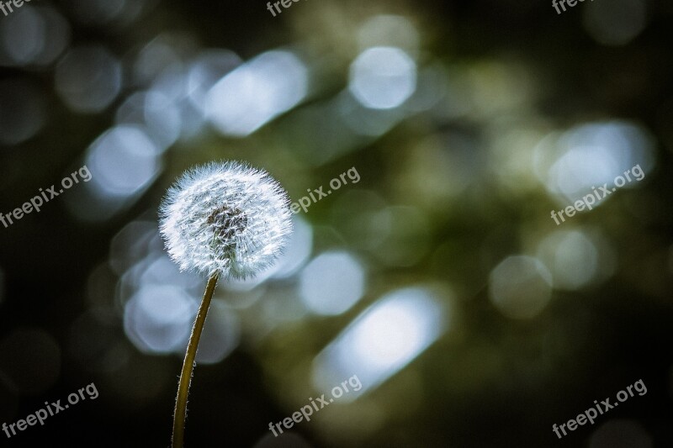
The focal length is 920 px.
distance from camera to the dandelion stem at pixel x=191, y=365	311 millimetres
